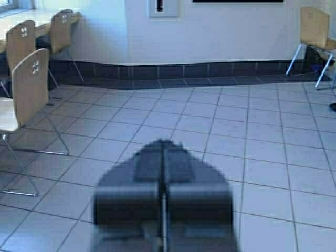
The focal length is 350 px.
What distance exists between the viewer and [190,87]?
10.431 feet

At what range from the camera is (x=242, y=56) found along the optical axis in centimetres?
328.5

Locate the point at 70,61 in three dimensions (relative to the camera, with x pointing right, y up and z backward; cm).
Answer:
(-91.7, 68.8, -325.7)

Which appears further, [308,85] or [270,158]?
[308,85]

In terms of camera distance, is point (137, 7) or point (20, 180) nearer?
point (20, 180)

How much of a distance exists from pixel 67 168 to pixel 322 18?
2378 mm

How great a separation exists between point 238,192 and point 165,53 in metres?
1.711

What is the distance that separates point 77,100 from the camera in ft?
9.672

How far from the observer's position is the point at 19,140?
2403mm

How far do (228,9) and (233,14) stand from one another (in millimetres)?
68

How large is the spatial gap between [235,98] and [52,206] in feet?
5.833

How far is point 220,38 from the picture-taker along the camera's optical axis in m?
3.179

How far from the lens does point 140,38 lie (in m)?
3.109

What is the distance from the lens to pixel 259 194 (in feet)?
6.243

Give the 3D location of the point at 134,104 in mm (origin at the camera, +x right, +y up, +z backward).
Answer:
(-276, 251, -2866)

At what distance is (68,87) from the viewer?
317.5 centimetres

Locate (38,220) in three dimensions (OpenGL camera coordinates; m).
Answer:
(-0.655, -0.429, -1.753)

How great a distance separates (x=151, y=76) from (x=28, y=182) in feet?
5.360

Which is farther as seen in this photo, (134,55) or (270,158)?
(134,55)

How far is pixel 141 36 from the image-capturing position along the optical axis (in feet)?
10.169

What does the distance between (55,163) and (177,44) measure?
1.614 meters
